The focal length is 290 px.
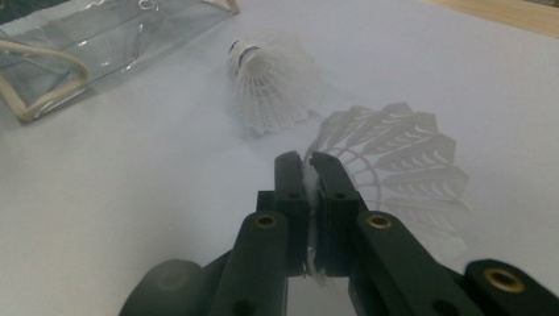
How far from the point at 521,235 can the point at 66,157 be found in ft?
1.000

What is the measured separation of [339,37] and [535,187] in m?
0.201

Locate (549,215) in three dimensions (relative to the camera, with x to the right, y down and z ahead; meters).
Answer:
(0.147, 0.031, 0.155)

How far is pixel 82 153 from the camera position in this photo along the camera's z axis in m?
0.222

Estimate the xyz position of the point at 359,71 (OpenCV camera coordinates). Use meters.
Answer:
(0.069, -0.074, 0.247)

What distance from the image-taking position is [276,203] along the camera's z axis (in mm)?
78

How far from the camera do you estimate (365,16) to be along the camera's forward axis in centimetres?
30.1

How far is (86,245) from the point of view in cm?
17.3

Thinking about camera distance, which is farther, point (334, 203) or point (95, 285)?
point (95, 285)

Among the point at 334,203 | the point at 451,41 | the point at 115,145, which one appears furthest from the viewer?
the point at 451,41

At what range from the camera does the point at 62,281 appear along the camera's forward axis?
0.161 m

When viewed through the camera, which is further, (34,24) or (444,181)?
(34,24)

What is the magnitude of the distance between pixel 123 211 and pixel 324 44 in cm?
22.6

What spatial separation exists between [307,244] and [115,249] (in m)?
0.142

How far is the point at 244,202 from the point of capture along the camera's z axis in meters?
0.180

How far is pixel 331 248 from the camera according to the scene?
0.077 metres

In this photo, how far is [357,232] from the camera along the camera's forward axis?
70 millimetres

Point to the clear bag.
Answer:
(99, 40)
